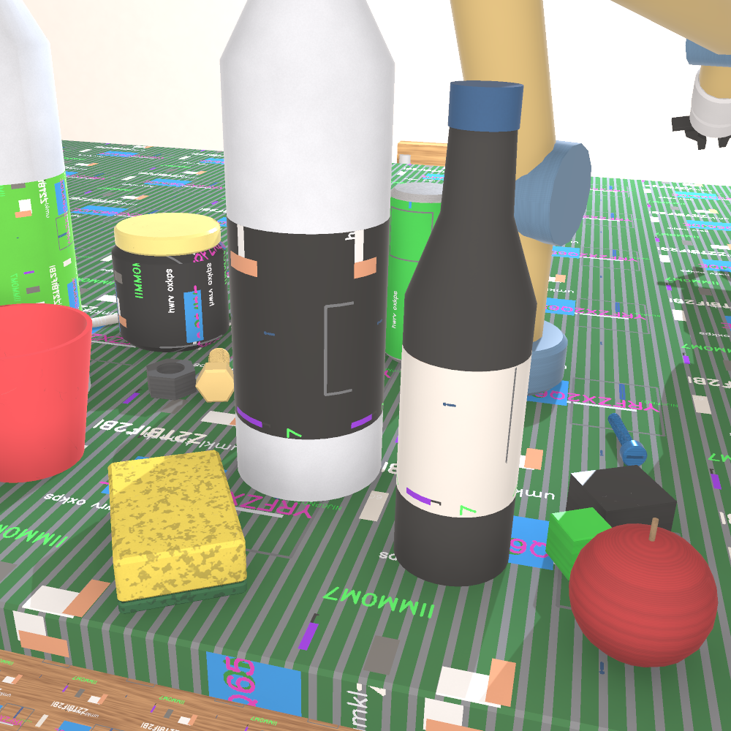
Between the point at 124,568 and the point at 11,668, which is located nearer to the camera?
the point at 124,568

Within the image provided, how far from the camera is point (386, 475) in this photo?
0.502 metres

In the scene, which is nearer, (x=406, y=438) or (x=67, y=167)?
(x=406, y=438)

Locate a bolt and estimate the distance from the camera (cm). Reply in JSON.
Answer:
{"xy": [628, 447], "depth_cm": 51.4}

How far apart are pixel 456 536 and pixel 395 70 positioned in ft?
11.178

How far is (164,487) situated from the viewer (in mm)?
429

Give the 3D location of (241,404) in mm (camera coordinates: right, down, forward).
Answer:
(-70, 22, 472)

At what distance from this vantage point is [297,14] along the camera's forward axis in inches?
15.08

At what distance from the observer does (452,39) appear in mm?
3435

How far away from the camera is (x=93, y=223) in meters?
1.035

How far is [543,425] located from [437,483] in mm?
199

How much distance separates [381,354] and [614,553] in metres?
0.176

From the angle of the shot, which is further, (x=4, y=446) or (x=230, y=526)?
(x=4, y=446)

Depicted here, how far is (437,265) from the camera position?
359mm

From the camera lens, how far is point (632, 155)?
11.318ft

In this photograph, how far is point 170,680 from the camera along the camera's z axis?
0.380m

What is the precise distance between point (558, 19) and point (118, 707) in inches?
116.25

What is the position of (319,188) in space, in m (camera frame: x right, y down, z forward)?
(-0.022, -0.086, 0.404)
